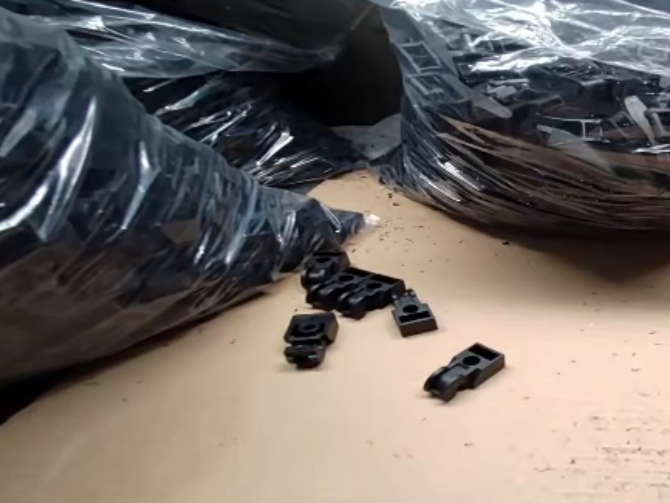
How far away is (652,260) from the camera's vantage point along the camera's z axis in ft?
0.983

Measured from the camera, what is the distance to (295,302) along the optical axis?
0.336 meters

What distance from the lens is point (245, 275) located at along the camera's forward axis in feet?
1.093

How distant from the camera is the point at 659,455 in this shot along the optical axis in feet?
0.557

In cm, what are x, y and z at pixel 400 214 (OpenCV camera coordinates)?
(4.4, -4.0, 42.6)

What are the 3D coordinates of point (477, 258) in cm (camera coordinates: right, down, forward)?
(8.4, 0.3, 34.5)

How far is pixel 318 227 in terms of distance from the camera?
1.214ft

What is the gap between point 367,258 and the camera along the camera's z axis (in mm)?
371

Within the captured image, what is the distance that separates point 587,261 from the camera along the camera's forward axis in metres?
0.316

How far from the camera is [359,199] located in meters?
0.463

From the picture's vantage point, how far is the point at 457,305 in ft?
0.982
